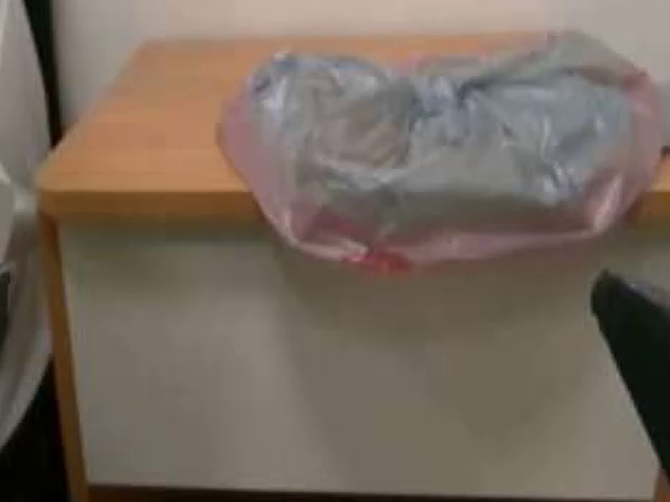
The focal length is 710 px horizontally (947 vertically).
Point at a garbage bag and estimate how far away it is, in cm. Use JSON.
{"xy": [449, 159], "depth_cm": 33.8}
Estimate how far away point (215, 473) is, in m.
0.45
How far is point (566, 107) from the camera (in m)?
0.39
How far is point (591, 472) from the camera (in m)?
0.42
